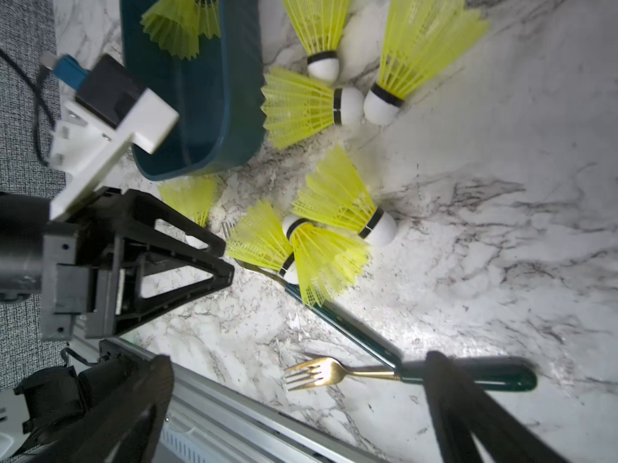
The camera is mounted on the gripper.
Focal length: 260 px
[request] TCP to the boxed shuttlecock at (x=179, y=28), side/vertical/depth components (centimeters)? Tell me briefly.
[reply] About 13.7 centimeters to the left, 14.4 centimeters up and 29.8 centimeters forward.
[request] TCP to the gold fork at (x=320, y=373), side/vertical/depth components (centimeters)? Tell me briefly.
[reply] About 2.3 centimeters to the right, 14.7 centimeters down and 10.4 centimeters forward.
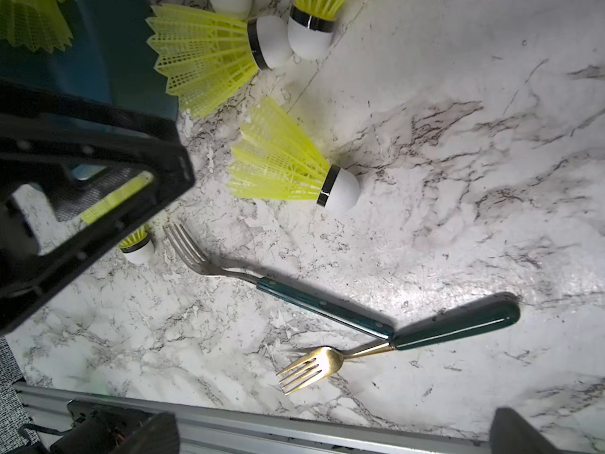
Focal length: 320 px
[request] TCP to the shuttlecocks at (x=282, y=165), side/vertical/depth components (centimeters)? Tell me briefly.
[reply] About 3.2 centimeters to the left, 4.4 centimeters up and 13.3 centimeters forward.
